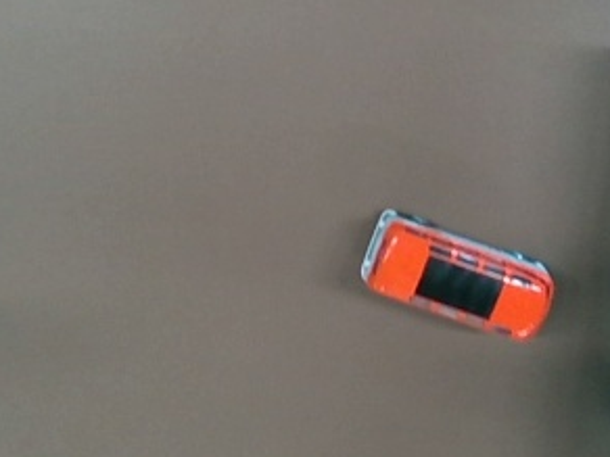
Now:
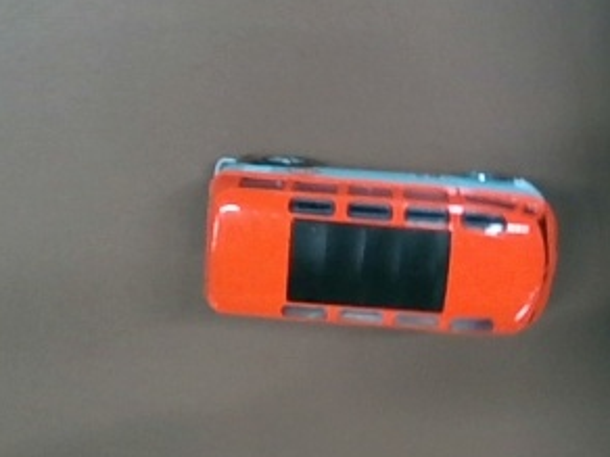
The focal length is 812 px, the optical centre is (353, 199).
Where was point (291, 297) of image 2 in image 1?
[417, 292]
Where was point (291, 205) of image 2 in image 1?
[429, 247]
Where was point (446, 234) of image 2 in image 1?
[501, 282]
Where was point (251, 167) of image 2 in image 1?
[406, 220]
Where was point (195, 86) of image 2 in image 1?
[381, 168]
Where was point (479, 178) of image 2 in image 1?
[518, 257]
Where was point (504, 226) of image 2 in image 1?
[530, 285]
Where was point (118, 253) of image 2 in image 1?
[311, 245]
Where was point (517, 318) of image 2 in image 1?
[521, 334]
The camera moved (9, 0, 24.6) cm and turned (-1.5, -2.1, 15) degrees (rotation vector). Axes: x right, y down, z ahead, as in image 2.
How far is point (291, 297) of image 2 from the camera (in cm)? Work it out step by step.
Same point in image 1: (417, 292)
Lens distortion: small
With the camera's turn undone = (417, 292) rotated by (1.5, 2.1, -15) degrees = (466, 247)
Shift in x = 466 - 291 = 175 px
Pixels from centre = 466 - 353 = 113 px
Depth = (focal length · move right - pixels from centre · move ahead) / shift = (812 · 9 - 113 · 24.6) / 175 = (7308 - 2779.8) / 175 = 4528.2 / 175 = 25.9 cm
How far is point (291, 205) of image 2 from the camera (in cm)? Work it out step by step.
Same point in image 1: (429, 247)
Lens distortion: small
With the camera's turn undone = (429, 247) rotated by (1.5, 2.1, -15) degrees = (466, 201)
Shift in x = 466 - 291 = 175 px
Pixels from centre = 466 - 353 = 113 px
Depth = (focal length · move right - pixels from centre · move ahead) / shift = (812 · 9 - 113 · 24.6) / 175 = (7308 - 2779.8) / 175 = 4528.2 / 175 = 25.9 cm
